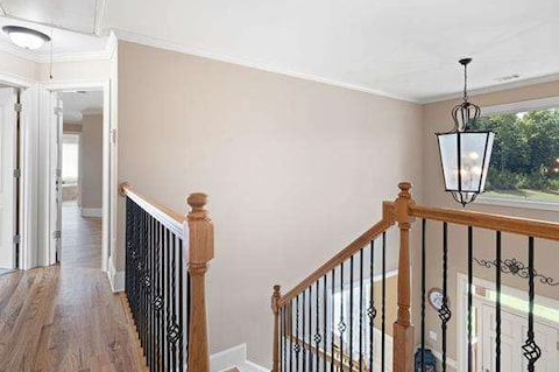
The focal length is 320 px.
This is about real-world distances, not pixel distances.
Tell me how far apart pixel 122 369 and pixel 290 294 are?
123cm

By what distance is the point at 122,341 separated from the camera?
6.90 feet

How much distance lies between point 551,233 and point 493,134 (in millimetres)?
1821

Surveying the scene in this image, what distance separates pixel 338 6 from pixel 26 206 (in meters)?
3.59

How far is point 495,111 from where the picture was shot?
446 cm

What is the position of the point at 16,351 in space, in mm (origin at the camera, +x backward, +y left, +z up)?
(-1997, 1527, -954)

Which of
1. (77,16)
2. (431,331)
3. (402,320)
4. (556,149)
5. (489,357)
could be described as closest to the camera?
(402,320)

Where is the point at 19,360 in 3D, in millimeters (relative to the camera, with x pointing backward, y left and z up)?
(-1911, 1446, -963)

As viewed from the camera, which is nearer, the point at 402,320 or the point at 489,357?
the point at 402,320

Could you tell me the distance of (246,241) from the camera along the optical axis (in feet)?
11.5

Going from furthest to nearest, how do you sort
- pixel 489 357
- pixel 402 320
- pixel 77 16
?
pixel 489 357 → pixel 77 16 → pixel 402 320

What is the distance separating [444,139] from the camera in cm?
281

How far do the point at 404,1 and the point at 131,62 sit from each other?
223cm

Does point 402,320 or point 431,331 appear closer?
point 402,320

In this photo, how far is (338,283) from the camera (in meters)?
4.50

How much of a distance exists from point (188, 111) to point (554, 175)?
174 inches

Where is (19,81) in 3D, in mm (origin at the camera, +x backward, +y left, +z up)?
(-3227, 2606, 1061)

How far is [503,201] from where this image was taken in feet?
14.5

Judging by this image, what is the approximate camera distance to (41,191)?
351cm

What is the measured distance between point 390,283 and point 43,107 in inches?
219

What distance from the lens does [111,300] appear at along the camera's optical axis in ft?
8.87

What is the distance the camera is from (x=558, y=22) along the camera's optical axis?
2385mm
